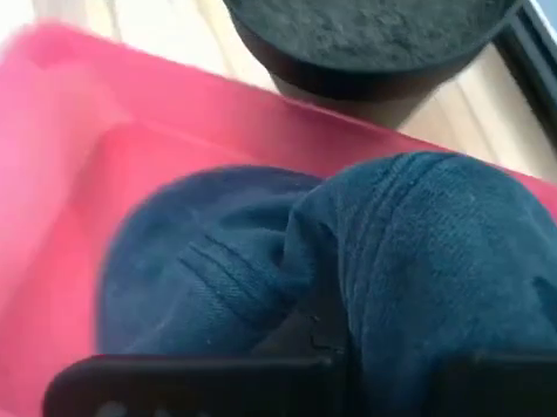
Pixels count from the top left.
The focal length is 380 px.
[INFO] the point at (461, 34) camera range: 13.9 centimeters
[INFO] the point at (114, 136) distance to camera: 23.7 centimeters
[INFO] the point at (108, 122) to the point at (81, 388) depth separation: 20.0 centimeters
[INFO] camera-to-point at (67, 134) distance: 22.2 centimeters
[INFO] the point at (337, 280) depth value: 8.3 centimeters
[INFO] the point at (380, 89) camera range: 13.1 centimeters
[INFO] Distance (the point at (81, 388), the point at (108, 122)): 22.7 centimeters
